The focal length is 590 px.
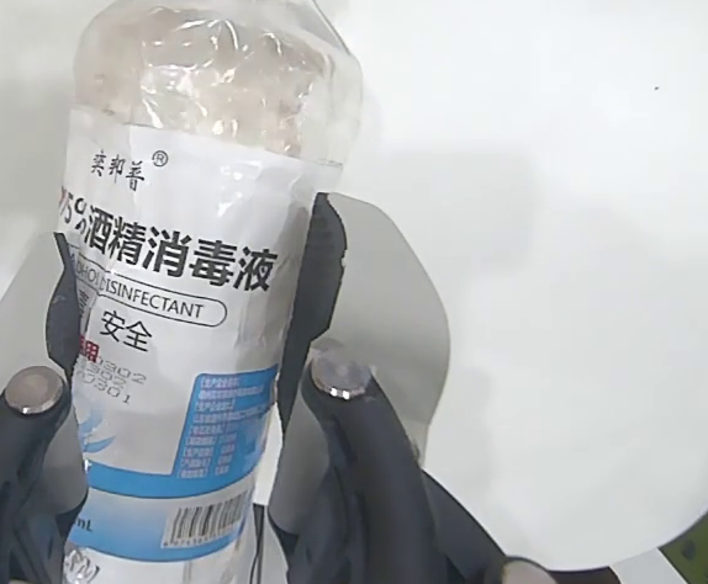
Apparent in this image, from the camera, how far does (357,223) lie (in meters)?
0.114

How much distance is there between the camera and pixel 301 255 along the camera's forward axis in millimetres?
123

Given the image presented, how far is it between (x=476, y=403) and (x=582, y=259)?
0.052 metres

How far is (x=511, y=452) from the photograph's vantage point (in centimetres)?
20.0

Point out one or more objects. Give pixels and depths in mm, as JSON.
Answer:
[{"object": "bottle", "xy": [215, 113], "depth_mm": 103}]

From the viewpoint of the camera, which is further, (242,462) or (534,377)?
(534,377)

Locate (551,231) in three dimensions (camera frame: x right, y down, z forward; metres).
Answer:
(0.053, -0.016, 0.182)

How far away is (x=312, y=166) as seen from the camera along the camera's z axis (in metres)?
0.116

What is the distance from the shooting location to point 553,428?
0.198 m

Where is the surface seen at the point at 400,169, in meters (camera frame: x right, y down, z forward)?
(0.012, -0.033, 0.173)

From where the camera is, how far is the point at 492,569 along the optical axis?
0.078 meters

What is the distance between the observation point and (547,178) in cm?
17.7

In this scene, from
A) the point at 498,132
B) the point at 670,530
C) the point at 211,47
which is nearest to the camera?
the point at 211,47

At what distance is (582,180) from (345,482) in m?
0.129

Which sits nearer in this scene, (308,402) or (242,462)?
(308,402)

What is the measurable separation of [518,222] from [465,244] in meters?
0.015

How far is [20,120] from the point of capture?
0.519ft

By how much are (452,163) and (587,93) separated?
3.9 centimetres
